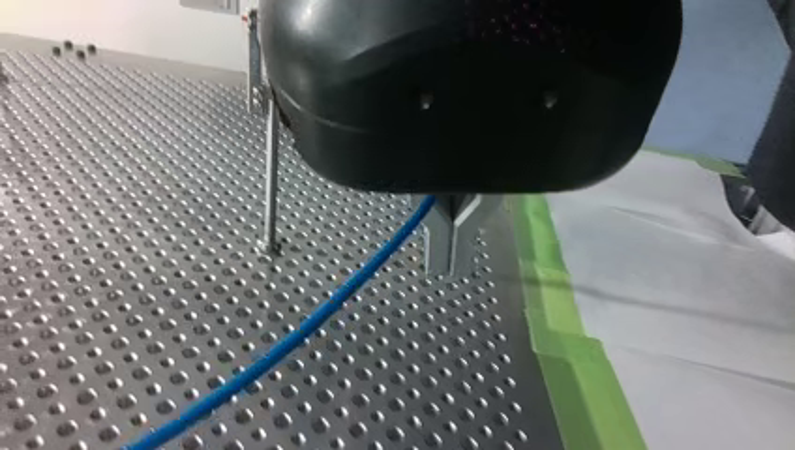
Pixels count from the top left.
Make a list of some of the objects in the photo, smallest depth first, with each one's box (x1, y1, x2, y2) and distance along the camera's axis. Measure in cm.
- green tape: [510, 195, 645, 450], 34.4 cm
- thin metal post: [261, 98, 279, 253], 38.3 cm
- white paper sheet: [548, 152, 795, 448], 46.4 cm
- green tape: [641, 146, 744, 178], 78.8 cm

